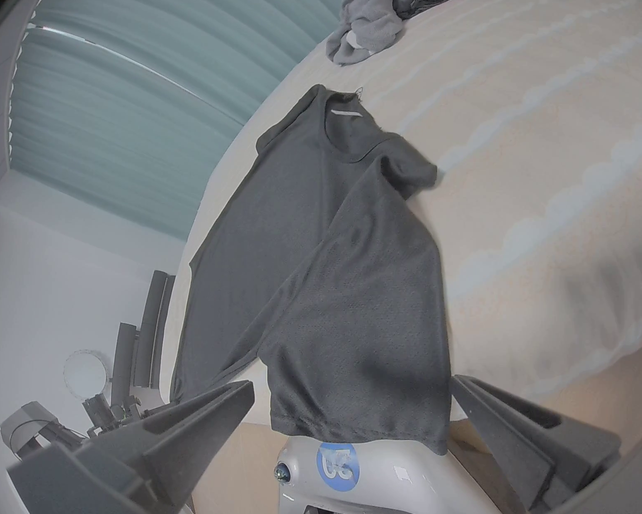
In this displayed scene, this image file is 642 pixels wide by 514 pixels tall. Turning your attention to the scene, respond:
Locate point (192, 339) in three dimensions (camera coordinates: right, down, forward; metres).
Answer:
(-0.286, 0.172, 0.417)

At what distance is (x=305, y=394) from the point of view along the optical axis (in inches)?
5.65

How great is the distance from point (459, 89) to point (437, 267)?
0.548ft

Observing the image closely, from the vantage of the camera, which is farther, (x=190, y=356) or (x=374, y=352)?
(x=190, y=356)

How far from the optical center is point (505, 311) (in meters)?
0.077

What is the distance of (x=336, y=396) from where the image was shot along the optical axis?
122 millimetres

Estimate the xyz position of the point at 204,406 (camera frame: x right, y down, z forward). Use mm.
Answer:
(-44, 52, 63)

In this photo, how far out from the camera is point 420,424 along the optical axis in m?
0.089

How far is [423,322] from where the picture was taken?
0.327 feet

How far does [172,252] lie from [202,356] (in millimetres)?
2611

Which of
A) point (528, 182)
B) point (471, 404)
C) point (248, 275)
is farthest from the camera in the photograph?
point (248, 275)

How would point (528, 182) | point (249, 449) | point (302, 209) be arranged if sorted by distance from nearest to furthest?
point (528, 182) → point (302, 209) → point (249, 449)

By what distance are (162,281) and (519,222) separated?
106.49 inches

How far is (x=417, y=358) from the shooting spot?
95mm

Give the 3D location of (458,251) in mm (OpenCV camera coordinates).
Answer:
(75, -4, 104)

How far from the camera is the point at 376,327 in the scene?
0.119 meters

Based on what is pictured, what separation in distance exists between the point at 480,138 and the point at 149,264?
284.3 cm

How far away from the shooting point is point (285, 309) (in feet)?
0.638

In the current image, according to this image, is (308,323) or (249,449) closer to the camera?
(308,323)

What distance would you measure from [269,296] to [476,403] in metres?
0.204

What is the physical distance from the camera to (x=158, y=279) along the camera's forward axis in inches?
80.01

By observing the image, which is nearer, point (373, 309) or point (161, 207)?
point (373, 309)

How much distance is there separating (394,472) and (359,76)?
0.592 metres
